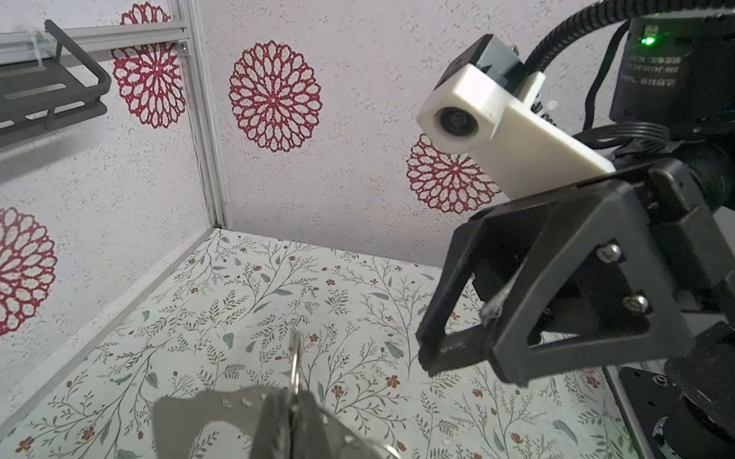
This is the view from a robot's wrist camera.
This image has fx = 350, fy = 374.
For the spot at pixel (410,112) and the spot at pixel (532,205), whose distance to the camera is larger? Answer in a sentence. The spot at pixel (410,112) lies farther out.
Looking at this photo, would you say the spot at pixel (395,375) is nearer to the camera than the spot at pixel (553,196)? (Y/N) N
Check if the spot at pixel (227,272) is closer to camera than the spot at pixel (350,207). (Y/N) Y
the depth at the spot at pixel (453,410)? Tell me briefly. Looks like 47.1 cm.
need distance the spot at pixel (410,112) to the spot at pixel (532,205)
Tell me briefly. 49.2 cm
